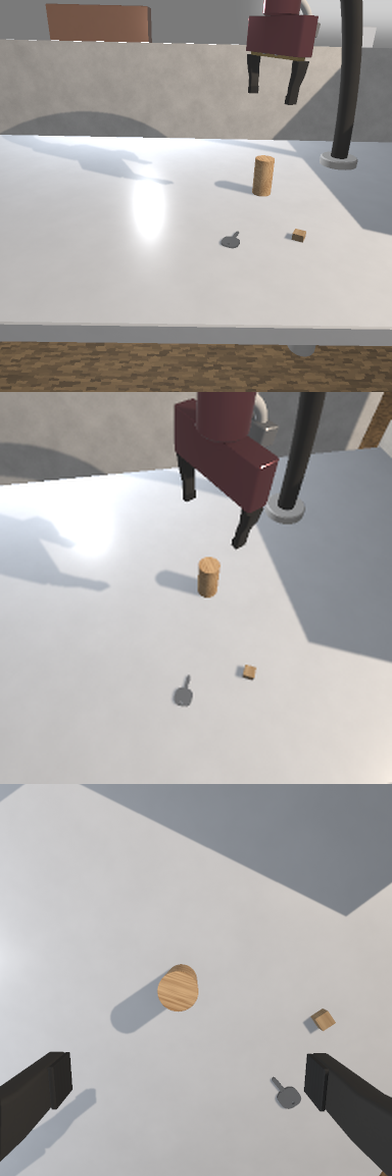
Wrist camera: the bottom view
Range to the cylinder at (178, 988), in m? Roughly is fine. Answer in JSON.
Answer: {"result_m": 0.22}
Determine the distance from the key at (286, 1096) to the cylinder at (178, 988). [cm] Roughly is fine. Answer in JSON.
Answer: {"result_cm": 22}
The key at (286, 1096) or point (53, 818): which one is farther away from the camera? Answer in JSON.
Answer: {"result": "key at (286, 1096)"}
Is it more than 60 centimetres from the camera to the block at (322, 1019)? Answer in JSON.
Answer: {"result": false}
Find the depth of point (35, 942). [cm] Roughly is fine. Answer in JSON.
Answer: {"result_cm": 29}
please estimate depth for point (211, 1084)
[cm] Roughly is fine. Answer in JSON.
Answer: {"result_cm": 32}
